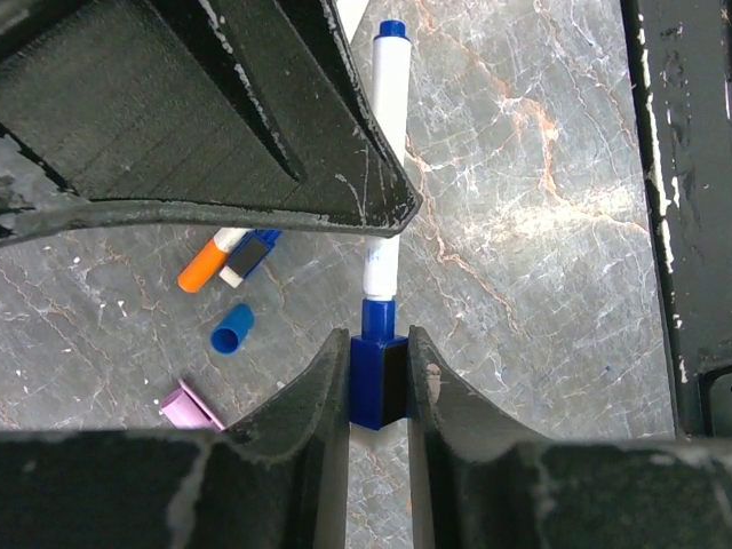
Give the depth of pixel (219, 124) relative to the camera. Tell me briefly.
From where the picture was taken, pixel (219, 124) is about 9.0 cm away.

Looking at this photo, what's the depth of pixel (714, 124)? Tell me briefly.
The range from the camera to pixel (714, 124) is 24.2 cm.

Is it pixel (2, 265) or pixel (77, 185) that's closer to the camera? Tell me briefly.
Checking pixel (2, 265) against pixel (77, 185), the one with less depth is pixel (77, 185).

